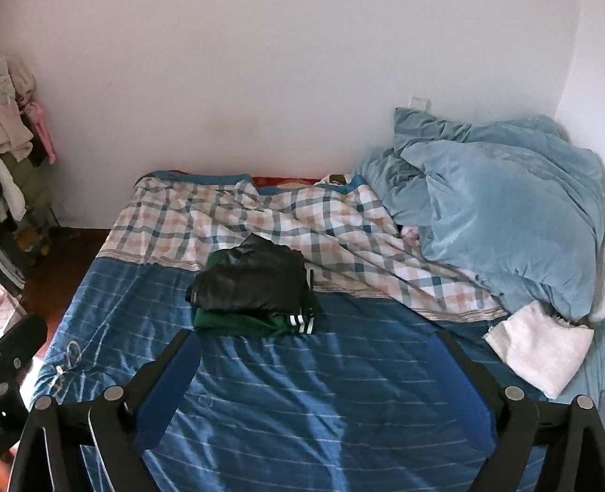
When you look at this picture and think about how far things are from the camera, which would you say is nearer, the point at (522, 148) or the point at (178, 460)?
the point at (178, 460)

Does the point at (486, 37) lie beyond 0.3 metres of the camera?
yes

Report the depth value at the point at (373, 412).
about 0.576 metres

